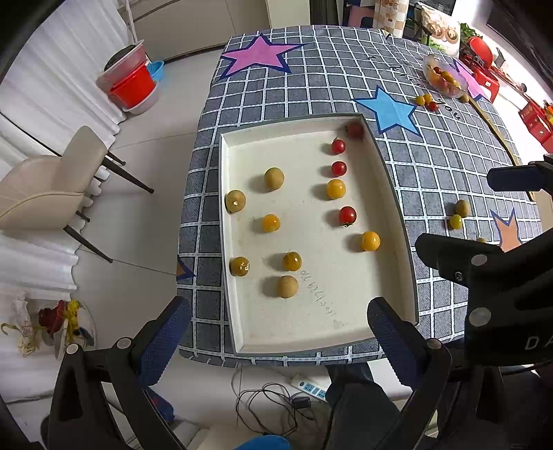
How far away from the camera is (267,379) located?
70.5 cm

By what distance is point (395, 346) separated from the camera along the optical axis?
2.86 inches

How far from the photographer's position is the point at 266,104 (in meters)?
0.321

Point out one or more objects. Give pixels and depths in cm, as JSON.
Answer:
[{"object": "shallow cream rectangular tray", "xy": [238, 322], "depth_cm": 24.0}]

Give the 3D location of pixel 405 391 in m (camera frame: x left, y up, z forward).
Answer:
(-0.552, -0.671, 0.617)

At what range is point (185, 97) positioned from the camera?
43.96 inches

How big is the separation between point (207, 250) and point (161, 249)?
2.465 feet

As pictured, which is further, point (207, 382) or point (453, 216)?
point (207, 382)

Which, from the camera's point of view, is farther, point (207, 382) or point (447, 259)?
point (207, 382)

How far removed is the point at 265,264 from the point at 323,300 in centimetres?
8.1

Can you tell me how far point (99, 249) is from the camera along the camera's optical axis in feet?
3.044

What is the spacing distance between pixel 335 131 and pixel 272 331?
0.967ft

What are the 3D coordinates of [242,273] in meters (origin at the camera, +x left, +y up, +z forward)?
(0.041, -0.043, 0.241)

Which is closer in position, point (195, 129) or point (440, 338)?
point (440, 338)

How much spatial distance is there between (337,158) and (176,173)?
936mm

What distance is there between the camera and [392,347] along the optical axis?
7.5 cm

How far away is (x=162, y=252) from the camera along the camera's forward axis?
34.37 inches

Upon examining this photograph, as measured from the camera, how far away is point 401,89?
0.306m
